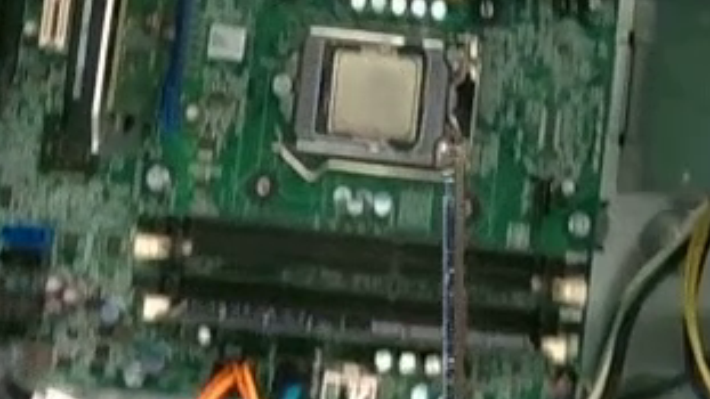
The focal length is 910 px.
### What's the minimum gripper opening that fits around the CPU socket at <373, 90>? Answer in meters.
0.055

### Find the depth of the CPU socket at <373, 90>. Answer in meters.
0.332

